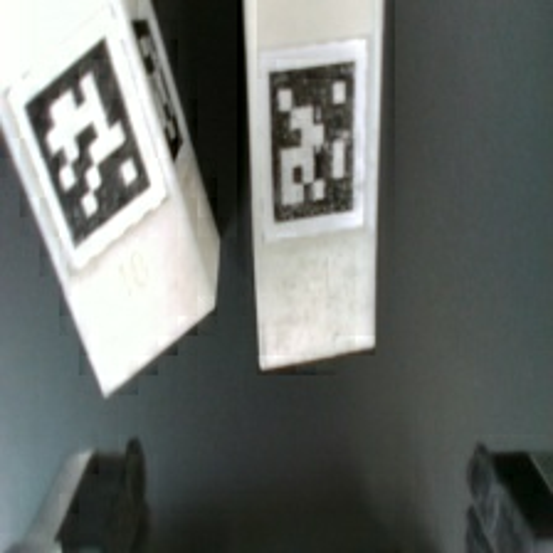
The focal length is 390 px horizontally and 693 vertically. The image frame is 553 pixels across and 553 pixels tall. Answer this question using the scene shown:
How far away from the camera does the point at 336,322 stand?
0.100 m

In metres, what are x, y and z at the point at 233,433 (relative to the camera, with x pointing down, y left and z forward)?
(0.032, 0.017, 0.138)

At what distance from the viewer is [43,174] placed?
0.086 m

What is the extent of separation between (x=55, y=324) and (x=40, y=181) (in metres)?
0.046

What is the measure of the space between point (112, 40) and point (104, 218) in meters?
0.022

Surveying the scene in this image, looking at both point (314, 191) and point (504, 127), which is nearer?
point (314, 191)

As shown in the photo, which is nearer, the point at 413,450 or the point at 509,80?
the point at 509,80

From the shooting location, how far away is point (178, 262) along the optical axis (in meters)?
0.093

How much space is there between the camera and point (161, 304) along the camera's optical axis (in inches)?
3.72

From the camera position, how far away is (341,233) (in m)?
0.096

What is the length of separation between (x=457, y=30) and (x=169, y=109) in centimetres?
8.7

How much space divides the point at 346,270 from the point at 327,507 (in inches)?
2.81

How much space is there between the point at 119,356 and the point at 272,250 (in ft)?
0.132

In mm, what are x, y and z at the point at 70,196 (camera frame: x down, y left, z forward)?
(-10, 47, 88)

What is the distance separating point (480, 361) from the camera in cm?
14.3

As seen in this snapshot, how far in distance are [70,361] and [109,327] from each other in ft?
0.141

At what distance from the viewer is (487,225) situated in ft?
0.435

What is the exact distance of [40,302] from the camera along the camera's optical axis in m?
0.122

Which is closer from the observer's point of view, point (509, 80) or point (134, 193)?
point (134, 193)

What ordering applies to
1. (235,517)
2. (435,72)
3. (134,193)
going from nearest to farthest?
1. (134,193)
2. (435,72)
3. (235,517)

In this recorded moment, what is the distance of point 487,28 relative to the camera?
121 mm

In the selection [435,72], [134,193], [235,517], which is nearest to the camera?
[134,193]

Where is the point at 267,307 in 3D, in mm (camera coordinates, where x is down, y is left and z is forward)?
(5, 3, 97)
